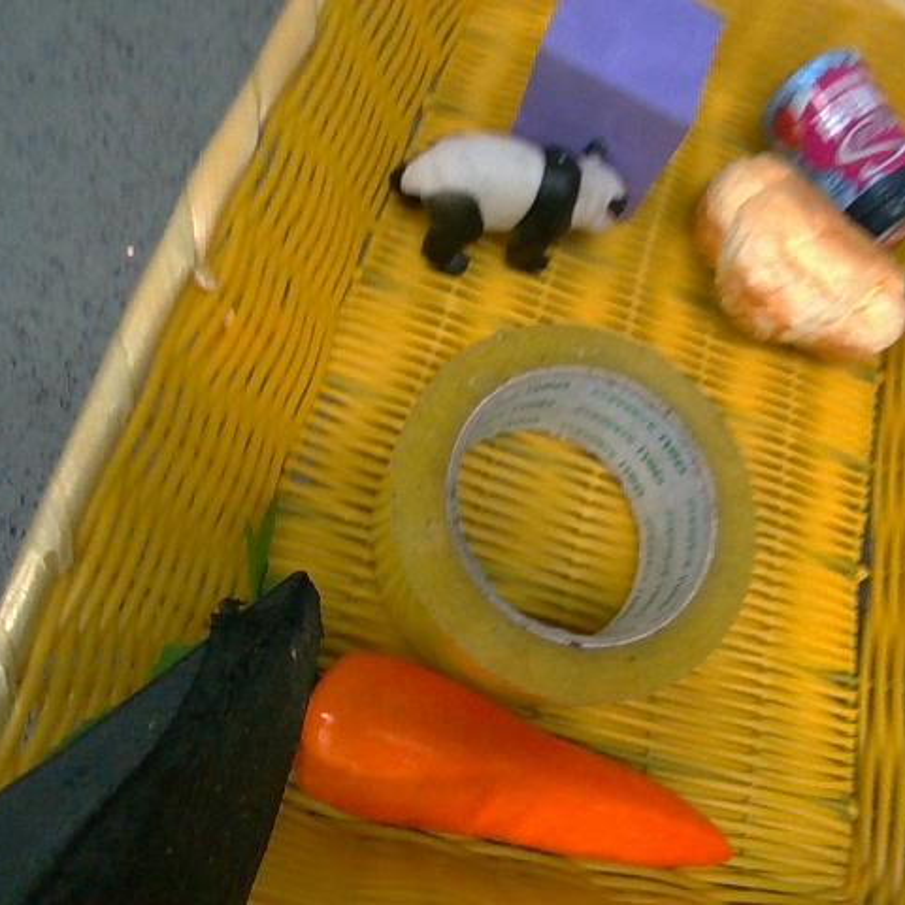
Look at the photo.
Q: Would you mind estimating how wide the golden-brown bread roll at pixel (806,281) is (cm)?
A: Approx. 5.5 cm
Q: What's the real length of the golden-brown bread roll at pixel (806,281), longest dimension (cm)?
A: Approx. 9.2 cm
